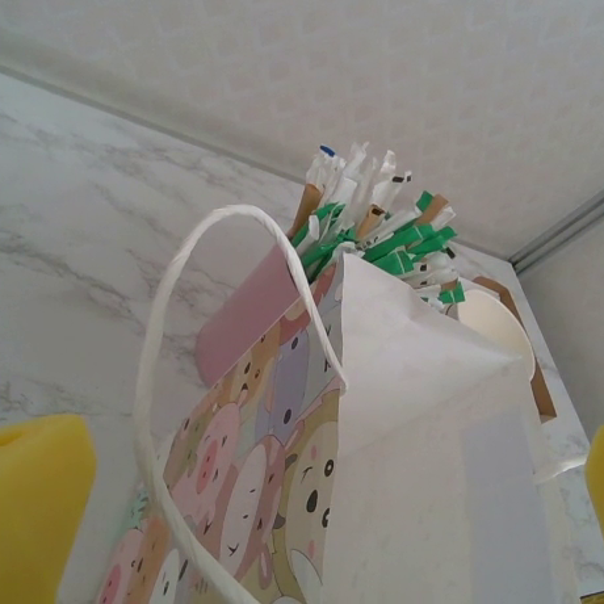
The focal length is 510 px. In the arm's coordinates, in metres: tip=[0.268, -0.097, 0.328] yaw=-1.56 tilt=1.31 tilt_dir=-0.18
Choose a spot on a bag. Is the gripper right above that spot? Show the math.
Bag: pixel (430, 486)
Spot straight below the gripper: below the image
Offset right in the image ≈ 0.141 m
Offset up in the image ≈ 0.063 m
Image right, in the arm's axes = (cos(yaw), sin(yaw)) = (cos(-1.56), sin(-1.56)) = (0.011, -1.000)
Image up, in the arm's axes = (-sin(yaw), cos(yaw)) = (1.000, 0.011)
Move = offset right · image right + offset up · image up = 0.141 · (0.011, -1.000) + 0.063 · (1.000, 0.011) = (0.065, -0.140) m
Target = tip + move = (0.268, -0.097) + (0.065, -0.140) = (0.333, -0.237) m
Distance to move = √(0.065² + (-0.140)²) = 0.154 m
Lined up (within 0.02 m)? 0.154 ≥ 0.02, so no
